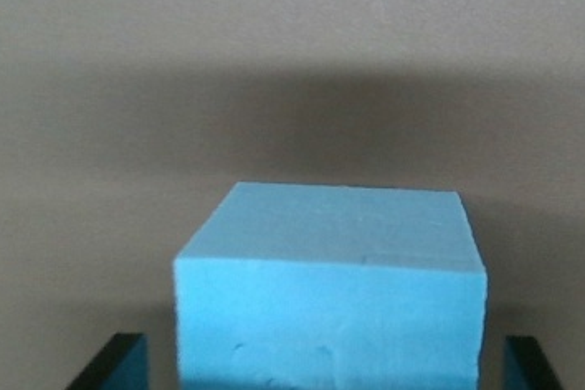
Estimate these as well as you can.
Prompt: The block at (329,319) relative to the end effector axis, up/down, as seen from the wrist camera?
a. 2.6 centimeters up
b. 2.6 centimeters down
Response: a.

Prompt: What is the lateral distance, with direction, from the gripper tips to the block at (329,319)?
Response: 0.3 centimeters right

